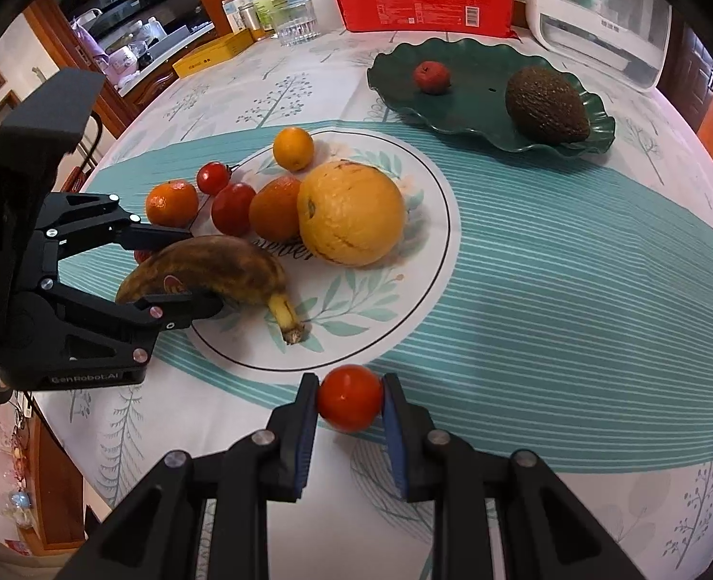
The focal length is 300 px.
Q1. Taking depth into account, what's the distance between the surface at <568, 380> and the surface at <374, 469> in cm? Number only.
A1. 10.8

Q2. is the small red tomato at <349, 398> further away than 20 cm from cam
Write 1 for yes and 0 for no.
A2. 0

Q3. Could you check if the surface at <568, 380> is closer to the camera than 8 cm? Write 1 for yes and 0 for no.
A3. 0

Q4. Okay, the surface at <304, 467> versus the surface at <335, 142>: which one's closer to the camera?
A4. surface at <304, 467>

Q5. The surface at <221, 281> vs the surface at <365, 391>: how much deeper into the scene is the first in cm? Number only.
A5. 4.4

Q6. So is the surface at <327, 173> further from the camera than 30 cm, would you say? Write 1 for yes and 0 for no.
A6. 0

